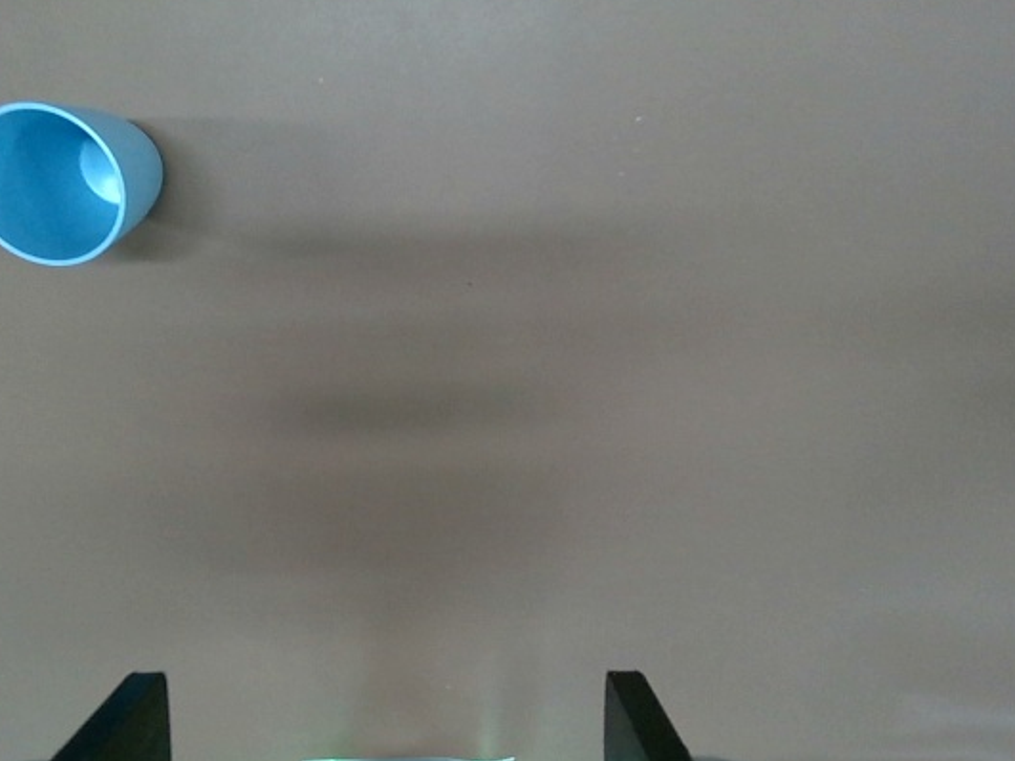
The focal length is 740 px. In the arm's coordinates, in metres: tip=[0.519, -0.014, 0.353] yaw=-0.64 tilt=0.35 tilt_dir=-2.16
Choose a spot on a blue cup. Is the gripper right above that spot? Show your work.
Blue cup: at (58, 180)
Where the gripper would land: (408, 270)
Error right in the picture ~ -0.205 m
Error up in the picture ~ 0.067 m
Picture right, in the arm's axes = (cos(yaw), sin(yaw)) = (cos(-0.64), sin(-0.64)) = (0.802, -0.597)
Picture up, in the arm's axes = (-sin(yaw), cos(yaw)) = (0.597, 0.802)
Move = error right * picture right + error up * picture up = -0.205 * (0.802, -0.597) + 0.067 * (0.597, 0.802) = (-0.124, 0.176) m
Goal = tip + move = (0.519, -0.014) + (-0.124, 0.176) = (0.395, 0.162) m
Length of the move = sqrt((-0.124)**2 + 0.176**2) = 0.215 m
Lined up (within 0.02 m)? 0.215 >= 0.02, so no
